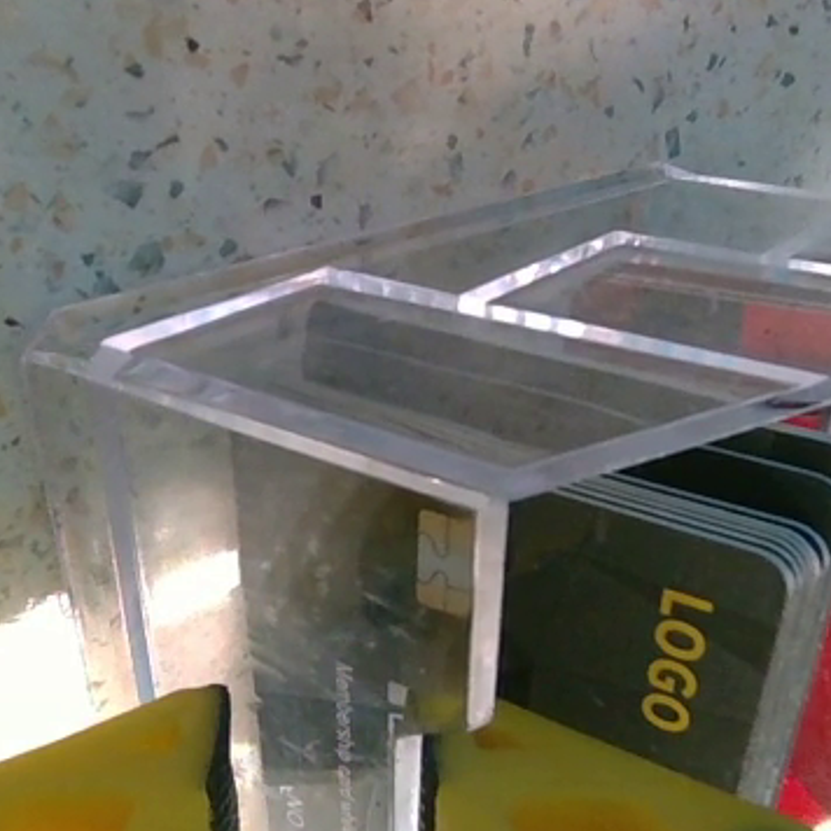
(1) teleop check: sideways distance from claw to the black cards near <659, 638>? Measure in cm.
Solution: 3.0 cm to the right
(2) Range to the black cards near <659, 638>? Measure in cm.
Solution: 8.1 cm
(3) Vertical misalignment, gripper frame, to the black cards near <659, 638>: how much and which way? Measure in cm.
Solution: 1.7 cm up
